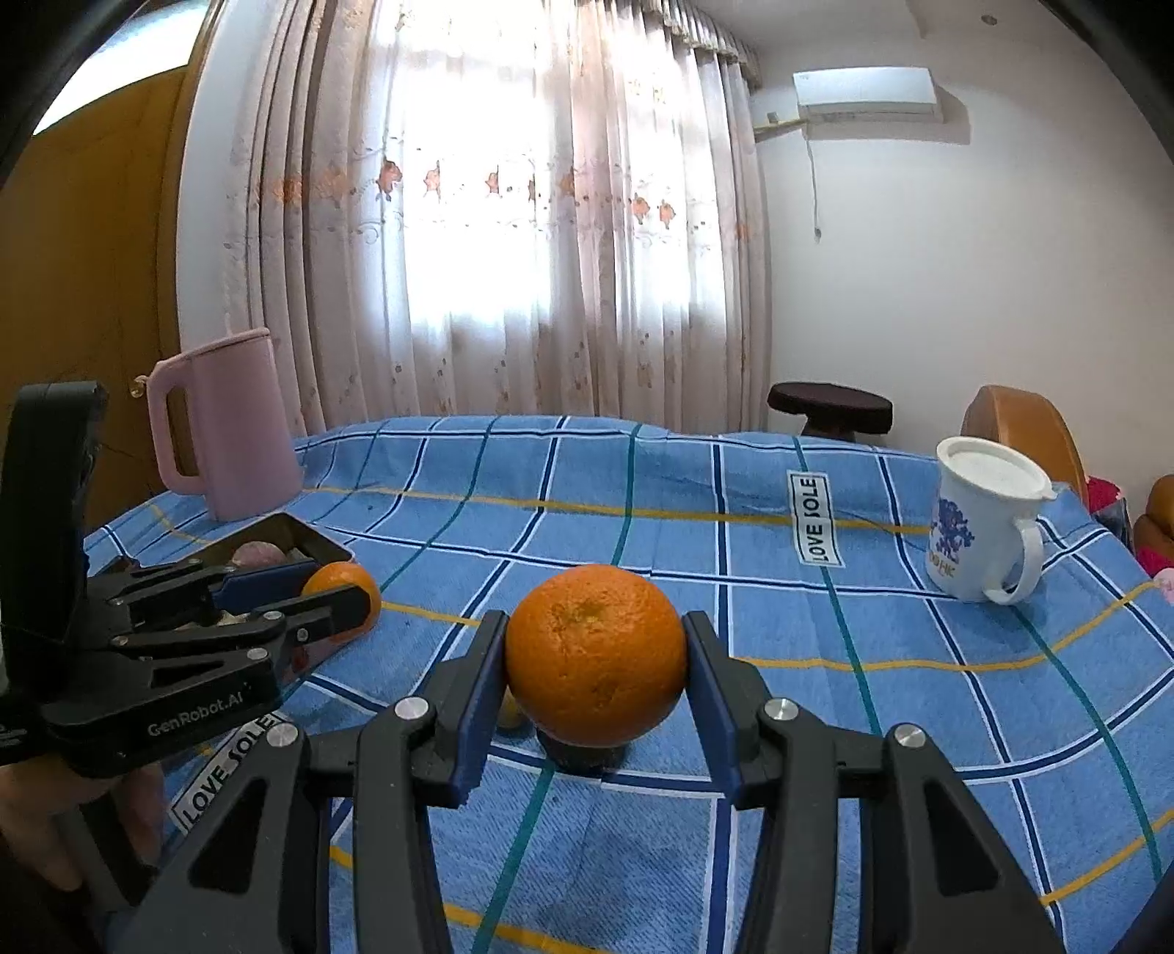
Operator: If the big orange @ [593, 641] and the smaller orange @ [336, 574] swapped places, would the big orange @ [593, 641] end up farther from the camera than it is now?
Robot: Yes
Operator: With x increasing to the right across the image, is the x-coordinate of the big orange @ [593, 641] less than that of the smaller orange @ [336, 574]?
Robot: No
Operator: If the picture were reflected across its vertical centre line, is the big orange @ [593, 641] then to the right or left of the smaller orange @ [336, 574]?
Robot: Left
